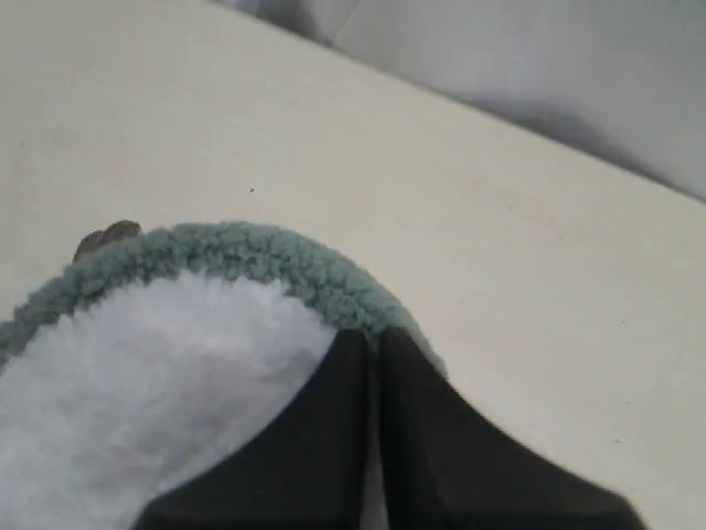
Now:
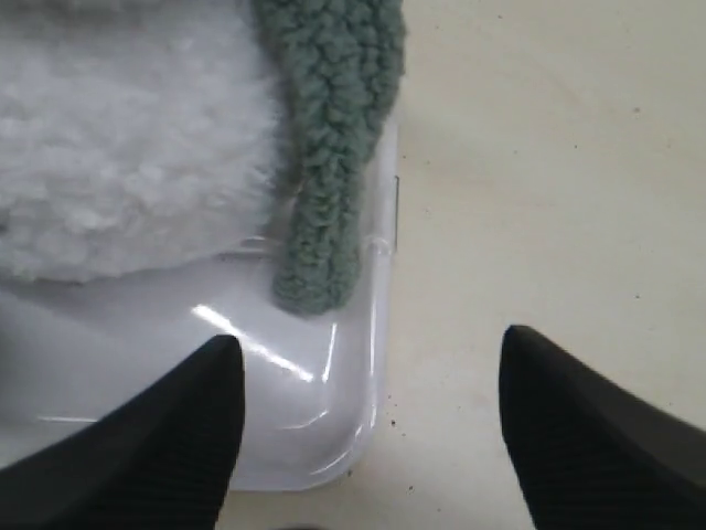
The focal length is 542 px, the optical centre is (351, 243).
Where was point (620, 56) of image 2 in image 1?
out of view
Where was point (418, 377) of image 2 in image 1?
out of view
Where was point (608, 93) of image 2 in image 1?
out of view
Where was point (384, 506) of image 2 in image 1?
out of view
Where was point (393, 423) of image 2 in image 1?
out of view
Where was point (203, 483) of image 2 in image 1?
on the gripper
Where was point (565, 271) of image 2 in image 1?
out of view
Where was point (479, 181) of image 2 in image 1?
out of view
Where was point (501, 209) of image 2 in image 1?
out of view
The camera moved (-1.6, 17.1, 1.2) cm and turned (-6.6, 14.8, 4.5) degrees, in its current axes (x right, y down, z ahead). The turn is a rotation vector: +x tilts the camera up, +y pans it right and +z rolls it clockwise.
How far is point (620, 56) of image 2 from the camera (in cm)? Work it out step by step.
Match in image 1: out of view, so can't triangulate
Estimated depth ~ 30.3 cm
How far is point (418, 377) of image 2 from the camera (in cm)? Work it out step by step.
Match in image 1: out of view, so can't triangulate
Estimated depth ~ 23.0 cm
